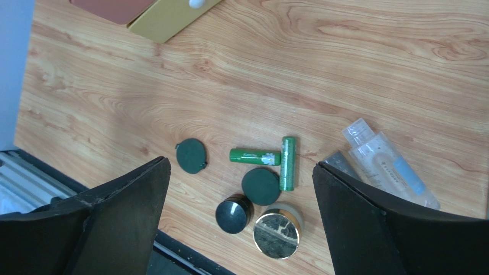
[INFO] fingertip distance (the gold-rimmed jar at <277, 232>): 17.0 centimeters
